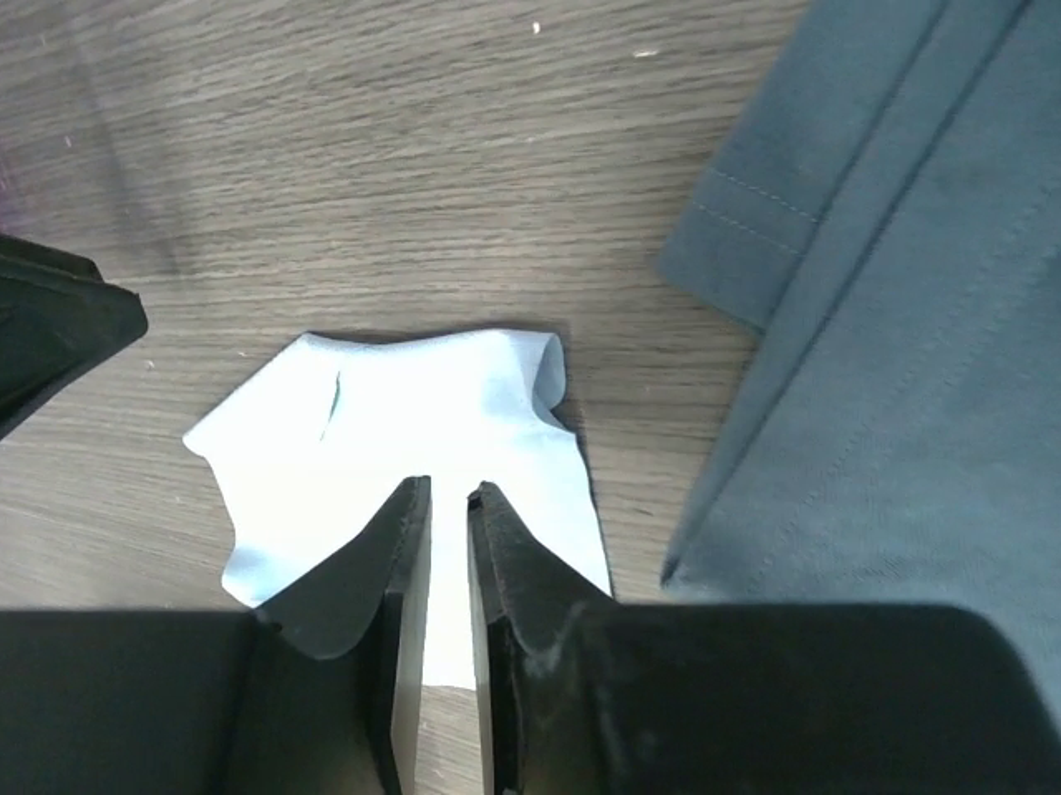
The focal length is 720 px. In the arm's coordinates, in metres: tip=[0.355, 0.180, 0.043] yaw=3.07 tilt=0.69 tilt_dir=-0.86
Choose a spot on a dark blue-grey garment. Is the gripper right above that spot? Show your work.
Dark blue-grey garment: at (939, 467)
Going straight down, the gripper lands at: (506, 440)
Error right in the picture ≈ 0.086 m
Error up in the picture ≈ 0.017 m (as if seen from straight overhead; perspective puts the point's pixel below the landing spot)
Picture right, in the arm's axes = (cos(yaw), sin(yaw)) = (cos(3.07), sin(3.07)) = (-0.997, 0.072)
Picture up, in the arm's axes = (-sin(yaw), cos(yaw)) = (-0.072, -0.997)
Move = error right × picture right + error up × picture up = 0.086 × (-0.997, 0.072) + 0.017 × (-0.072, -0.997) = (-0.087, -0.011) m
Goal = tip + move = (0.355, 0.180) + (-0.087, -0.011) = (0.268, 0.169) m
Distance to move = √((-0.087)² + (-0.011)²) = 0.088 m
Lined up (within 0.02 m)? 0.088 ≥ 0.02, so no
